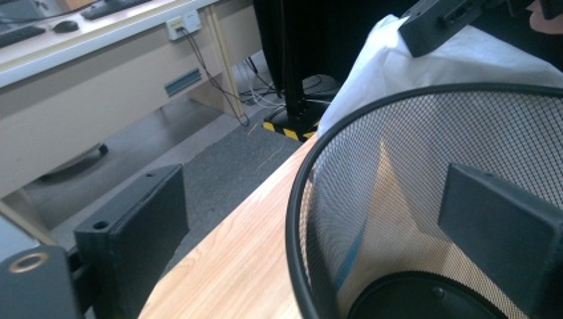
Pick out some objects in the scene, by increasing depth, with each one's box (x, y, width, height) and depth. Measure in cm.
- black keyboard: [0, 25, 45, 23]; 112.7 cm
- black computer mouse: [52, 20, 26, 13]; 114.4 cm
- white power socket: [166, 17, 17, 24]; 129.4 cm
- white power socket: [183, 9, 19, 24]; 134.4 cm

